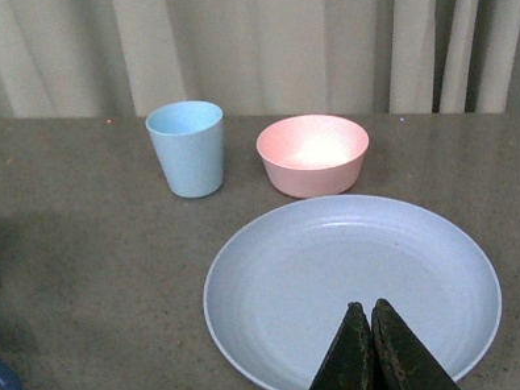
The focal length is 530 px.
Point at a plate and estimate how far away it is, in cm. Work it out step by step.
Pixel: (282, 282)
Endpoints: (206, 315), (493, 272)
Apparent size = sqrt((493 - 206)^2 + (315 - 272)^2) = 290 px
Physical size: about 22.1 cm
Distance from the camera = focal length * physical size / apparent size = 530 * 22.1 / 290 = 40.4 cm
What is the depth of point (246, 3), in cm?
65.3
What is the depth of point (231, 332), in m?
0.375
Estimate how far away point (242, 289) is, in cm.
41.9
